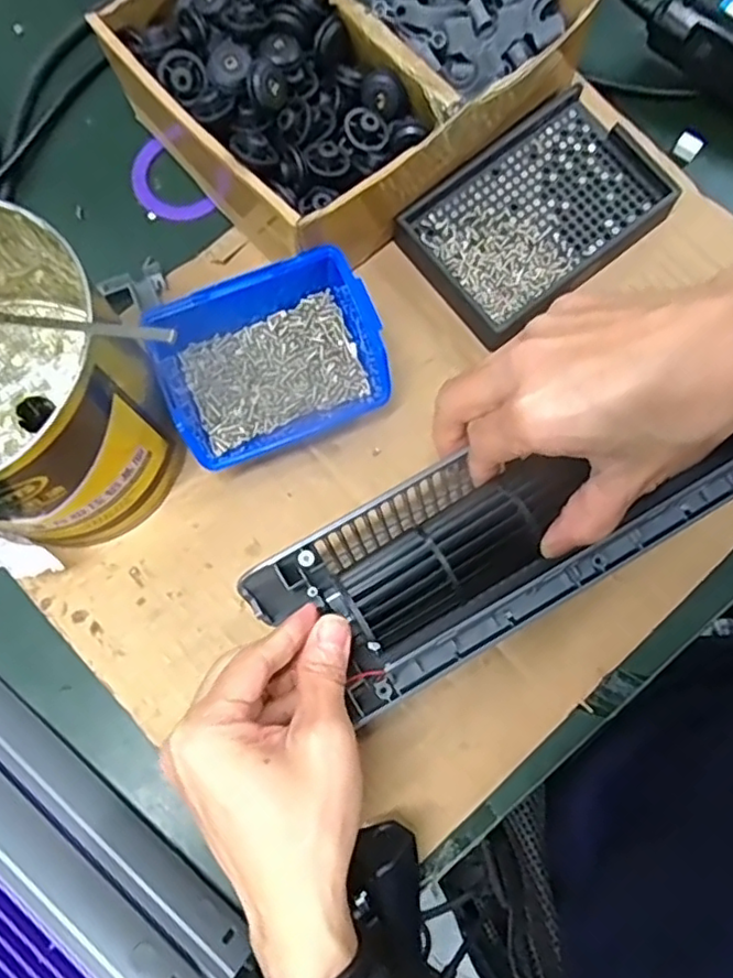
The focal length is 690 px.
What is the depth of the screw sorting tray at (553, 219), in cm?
39.6
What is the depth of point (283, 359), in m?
0.339
